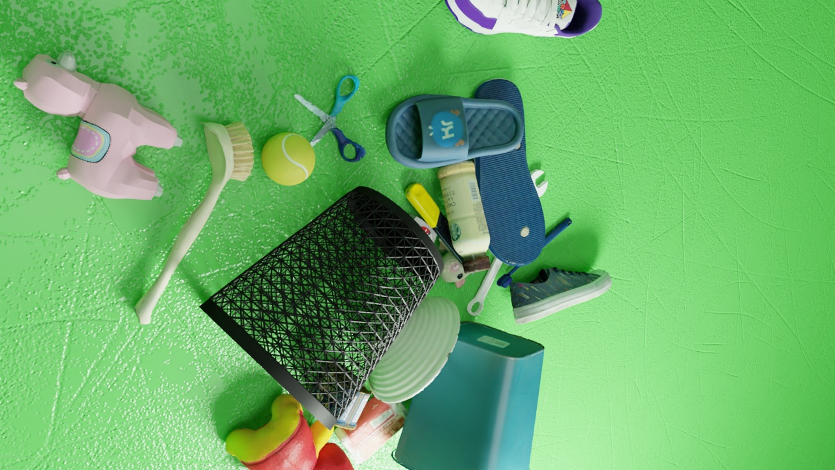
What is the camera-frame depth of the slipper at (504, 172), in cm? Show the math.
Edge pixels: (489, 80), (522, 266)
True size across the view ≈ 29.5 cm
Apparent size = √((522 - 489)² + (266 - 80)²) = 189 px
Focal length ≈ 600 px
Distance from the camera = focal length · true size / apparent size = 600 · 29.5 / 189 = 93.7 cm
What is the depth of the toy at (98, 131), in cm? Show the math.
Edge pixels: (13, 83), (153, 172)
True size across the view ≈ 17.1 cm
Apparent size = √((153 - 13)² + (172 - 83)²) = 166 px
Distance from the camera = focal length · true size / apparent size = 600 · 17.1 / 166 = 61.8 cm
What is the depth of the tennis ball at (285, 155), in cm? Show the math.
Edge pixels: (260, 159), (315, 159)
True size across the view ≈ 6.8 cm
Apparent size = 315 - 260 = 55 px
Distance from the camera = focal length · true size / apparent size = 600 · 6.8 / 55 = 74.2 cm
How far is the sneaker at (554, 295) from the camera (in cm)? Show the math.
Edge pixels: (513, 312), (609, 275)
True size across the view ≈ 18.8 cm
Apparent size = √((609 - 513)² + (312 - 275)²) = 103 px
Distance from the camera = focal length · true size / apparent size = 600 · 18.8 / 103 = 109.5 cm
